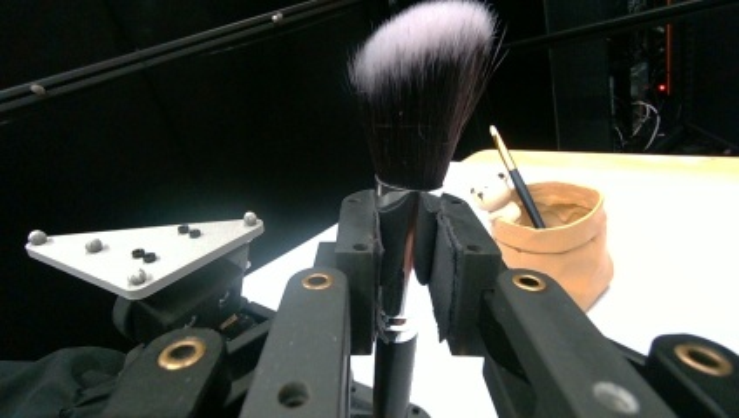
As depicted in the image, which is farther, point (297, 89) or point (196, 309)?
point (297, 89)

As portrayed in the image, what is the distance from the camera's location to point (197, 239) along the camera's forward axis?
0.526ft

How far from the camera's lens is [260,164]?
115.4cm

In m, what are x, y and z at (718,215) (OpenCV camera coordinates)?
(0.288, 0.005, 0.309)

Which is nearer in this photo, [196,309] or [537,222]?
[196,309]

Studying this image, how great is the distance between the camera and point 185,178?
1.054 meters

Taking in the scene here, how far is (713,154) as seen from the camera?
59.12 inches

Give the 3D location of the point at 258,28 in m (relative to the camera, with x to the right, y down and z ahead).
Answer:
(-0.312, -0.512, 1.071)

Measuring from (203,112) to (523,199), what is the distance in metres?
0.991

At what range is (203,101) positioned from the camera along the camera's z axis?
1048 millimetres

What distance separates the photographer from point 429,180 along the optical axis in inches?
3.61

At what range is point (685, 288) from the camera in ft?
0.844

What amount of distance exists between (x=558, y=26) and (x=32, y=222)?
5.248ft

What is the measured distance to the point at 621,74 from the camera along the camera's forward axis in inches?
63.05

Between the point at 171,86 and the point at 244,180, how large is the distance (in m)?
0.316

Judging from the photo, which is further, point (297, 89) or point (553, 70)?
point (553, 70)

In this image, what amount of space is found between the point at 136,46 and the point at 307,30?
0.465 m
